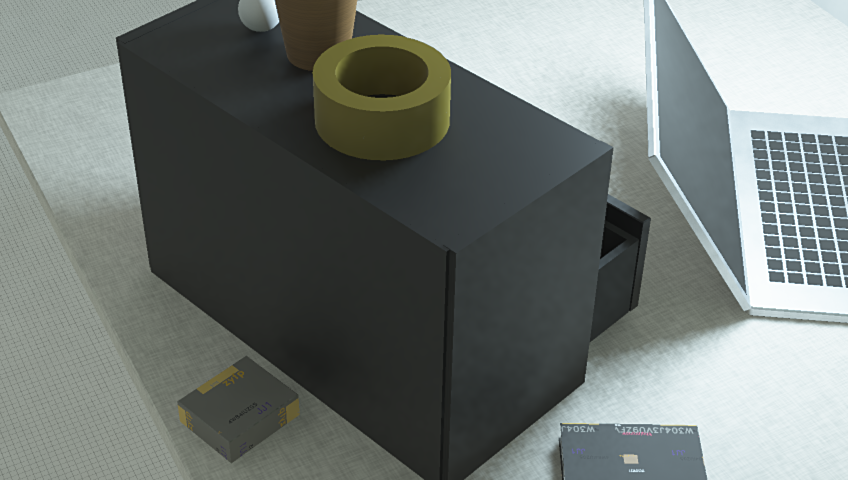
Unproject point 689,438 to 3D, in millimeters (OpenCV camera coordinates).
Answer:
(236, 176, 1257)

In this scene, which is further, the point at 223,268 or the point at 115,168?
the point at 115,168

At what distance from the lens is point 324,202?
1147 mm

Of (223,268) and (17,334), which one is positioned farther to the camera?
(17,334)

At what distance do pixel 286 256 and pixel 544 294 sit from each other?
0.745 feet

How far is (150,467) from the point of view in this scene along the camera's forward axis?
2.047 meters

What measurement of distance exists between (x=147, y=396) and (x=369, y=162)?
1.139 ft

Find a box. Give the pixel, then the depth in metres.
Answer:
(238,408), 1.267 metres

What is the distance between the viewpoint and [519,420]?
1.270m

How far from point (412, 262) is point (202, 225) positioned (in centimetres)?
29.9

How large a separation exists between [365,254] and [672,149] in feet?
1.213

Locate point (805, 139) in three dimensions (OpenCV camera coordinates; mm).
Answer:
(436, -115, 1618)

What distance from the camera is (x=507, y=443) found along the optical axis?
127.5 centimetres

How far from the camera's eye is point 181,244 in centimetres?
136.9

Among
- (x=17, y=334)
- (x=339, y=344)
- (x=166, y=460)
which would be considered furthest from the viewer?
(x=17, y=334)

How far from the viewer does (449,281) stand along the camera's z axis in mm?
1078

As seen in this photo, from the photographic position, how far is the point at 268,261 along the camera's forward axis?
1260 millimetres

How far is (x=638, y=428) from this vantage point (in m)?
1.266
